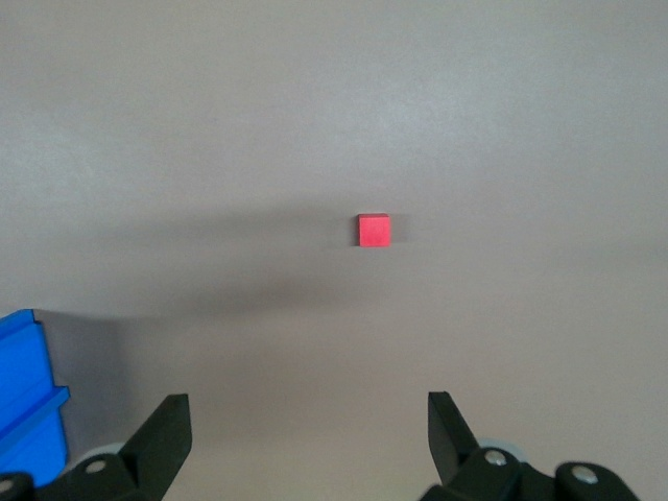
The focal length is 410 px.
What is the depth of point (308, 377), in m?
0.55
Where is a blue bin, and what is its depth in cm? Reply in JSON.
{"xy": [26, 406], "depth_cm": 50.8}
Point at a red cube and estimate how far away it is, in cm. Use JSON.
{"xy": [372, 230], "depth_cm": 47.4}
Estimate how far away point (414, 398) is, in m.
0.56
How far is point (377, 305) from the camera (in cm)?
52.9
